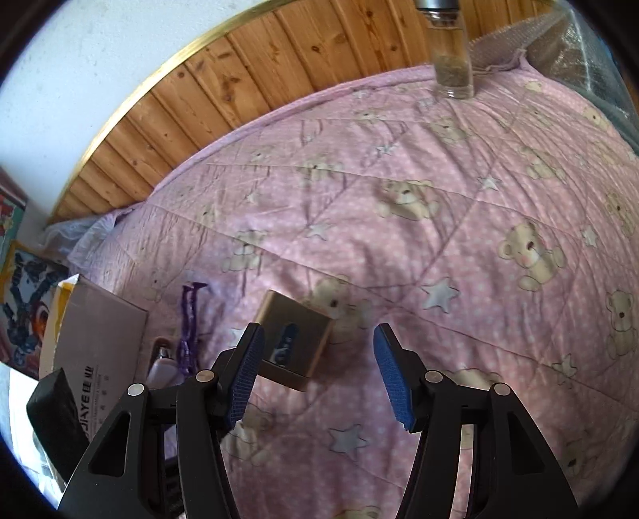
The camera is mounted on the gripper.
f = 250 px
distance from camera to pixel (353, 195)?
243 millimeters
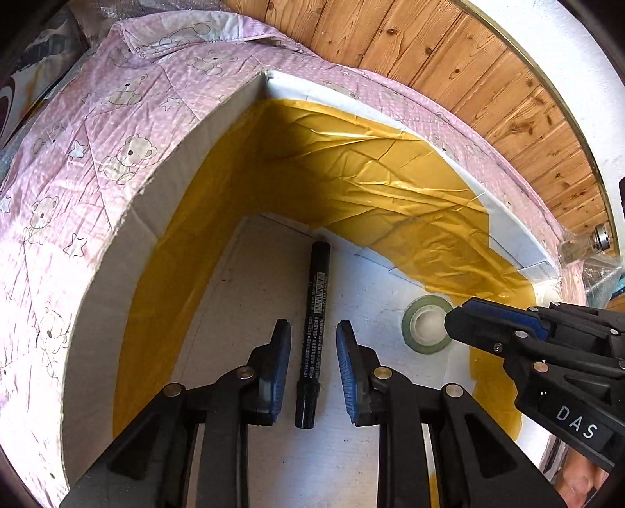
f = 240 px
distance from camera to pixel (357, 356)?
88 millimeters
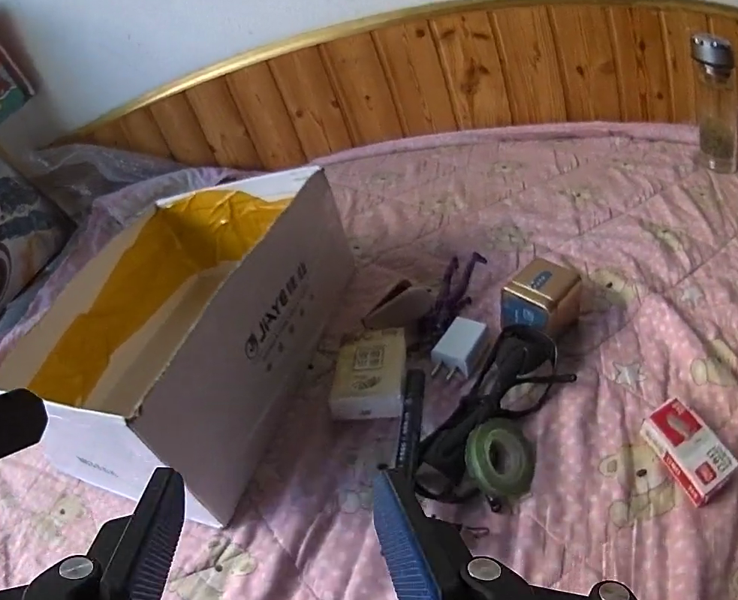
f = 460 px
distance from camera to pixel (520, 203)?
541 millimeters
